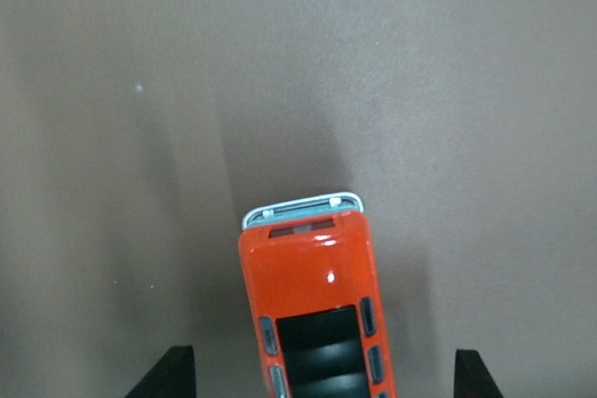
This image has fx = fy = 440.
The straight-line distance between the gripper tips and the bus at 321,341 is 20 mm.
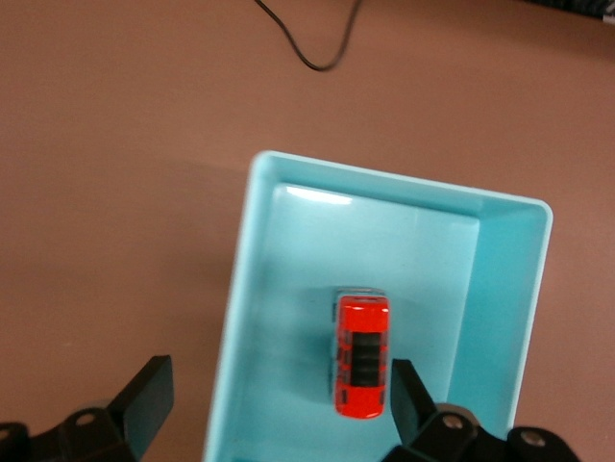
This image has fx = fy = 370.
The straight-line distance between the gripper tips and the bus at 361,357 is 186 mm.
